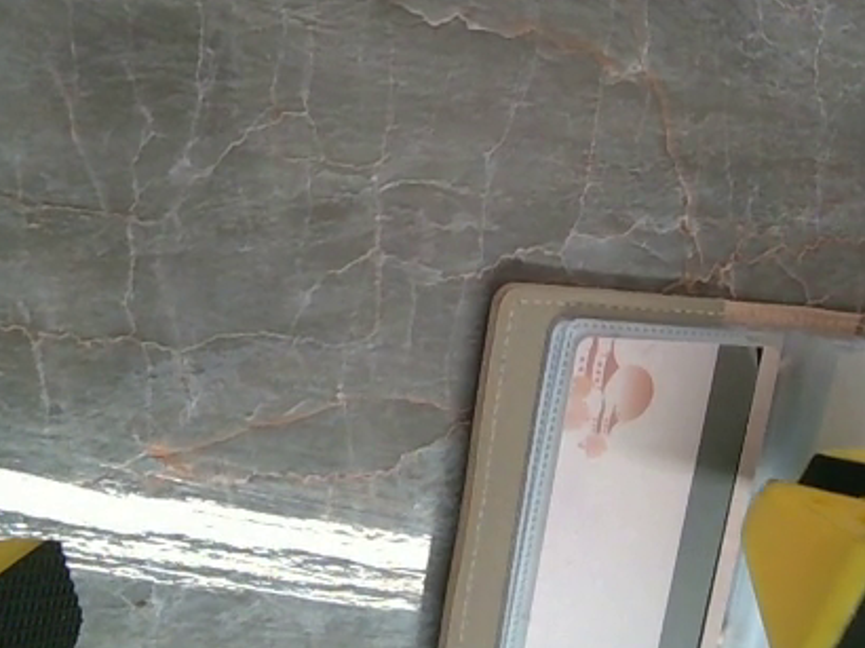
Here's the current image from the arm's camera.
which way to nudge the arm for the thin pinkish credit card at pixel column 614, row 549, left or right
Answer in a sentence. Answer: Relative to the end effector, the thin pinkish credit card at pixel column 614, row 549 falls on the right.
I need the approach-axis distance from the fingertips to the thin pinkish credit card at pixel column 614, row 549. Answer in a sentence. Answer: Measured along the approach axis, the fingertips are short of the thin pinkish credit card at pixel column 614, row 549 by 7.4 cm.
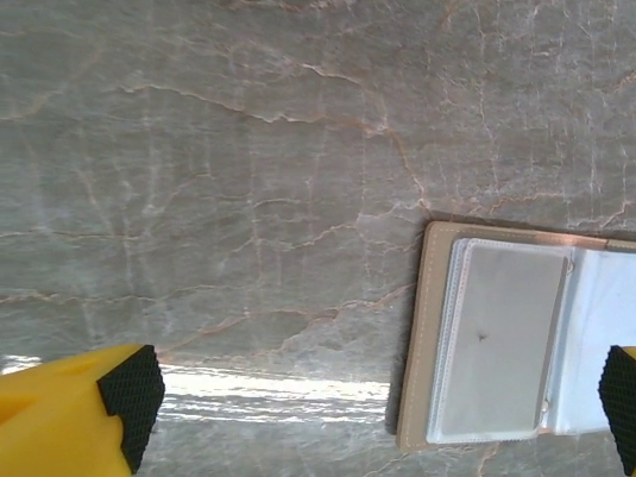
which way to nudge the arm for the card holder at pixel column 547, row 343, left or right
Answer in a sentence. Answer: Relative to the end effector, the card holder at pixel column 547, row 343 falls on the right.
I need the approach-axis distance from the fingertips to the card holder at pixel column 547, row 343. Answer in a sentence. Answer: Measured along the approach axis, the fingertips are short of the card holder at pixel column 547, row 343 by 10.1 cm.
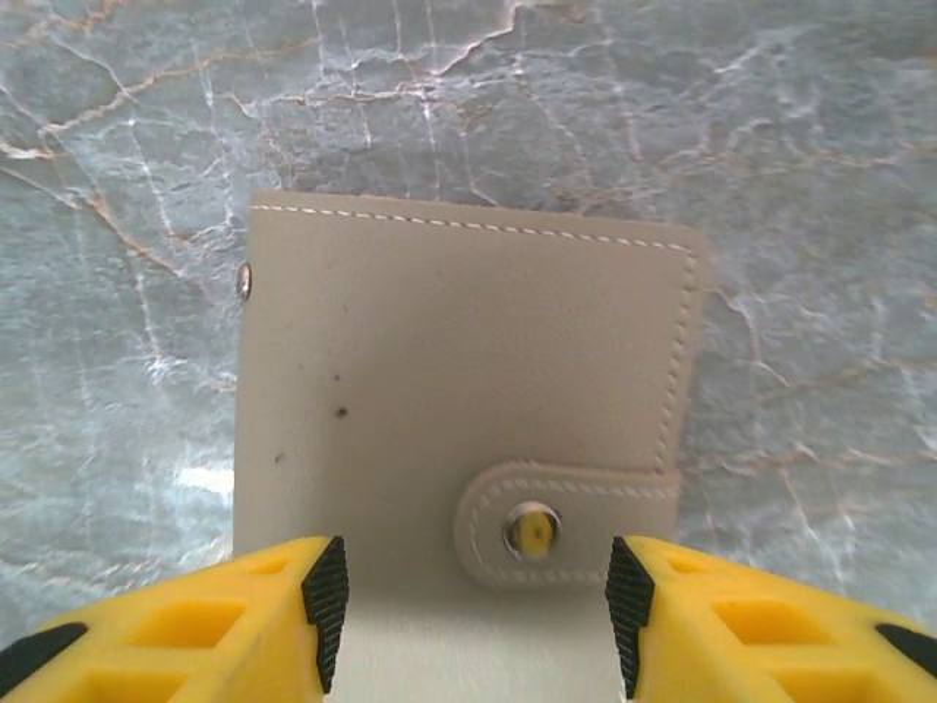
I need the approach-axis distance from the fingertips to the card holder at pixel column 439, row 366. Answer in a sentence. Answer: Measured along the approach axis, the fingertips are short of the card holder at pixel column 439, row 366 by 1.6 cm.
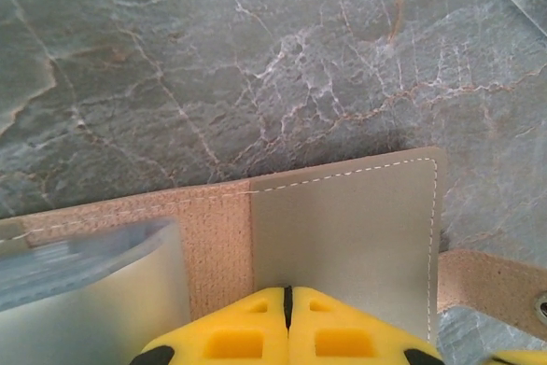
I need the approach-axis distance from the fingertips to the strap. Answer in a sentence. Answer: Measured along the approach axis, the fingertips are short of the strap by 1.2 cm.
